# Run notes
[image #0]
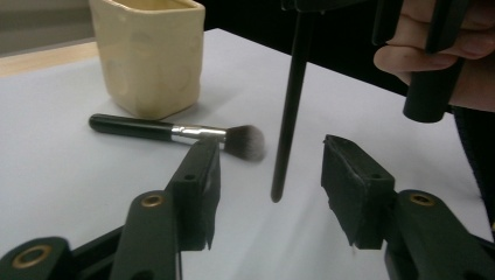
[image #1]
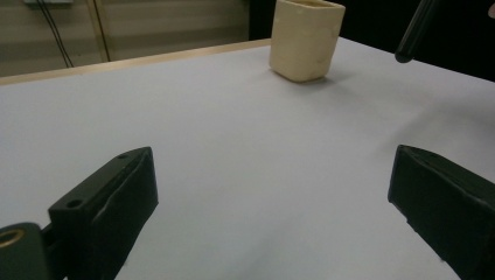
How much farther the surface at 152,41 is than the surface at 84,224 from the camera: 1.41 m.
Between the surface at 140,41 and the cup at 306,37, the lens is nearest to the cup at 306,37.
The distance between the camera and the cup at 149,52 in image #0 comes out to 0.21 m.
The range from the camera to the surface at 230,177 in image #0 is 0.22 m.
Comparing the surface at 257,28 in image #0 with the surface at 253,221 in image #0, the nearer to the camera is the surface at 253,221 in image #0.
